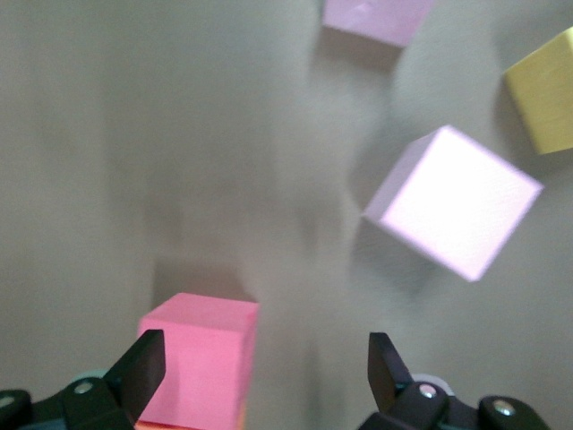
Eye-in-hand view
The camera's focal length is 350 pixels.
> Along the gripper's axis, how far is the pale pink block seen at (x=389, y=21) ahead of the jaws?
68 millimetres more.
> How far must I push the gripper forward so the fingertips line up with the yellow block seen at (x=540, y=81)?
Around 63 millimetres forward.
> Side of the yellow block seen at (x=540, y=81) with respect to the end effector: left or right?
Confirmed: right.
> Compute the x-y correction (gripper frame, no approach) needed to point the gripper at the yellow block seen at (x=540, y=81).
It's 167 millimetres right and 143 millimetres up.
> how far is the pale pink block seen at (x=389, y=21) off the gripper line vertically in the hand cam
Looks like 181 millimetres up.
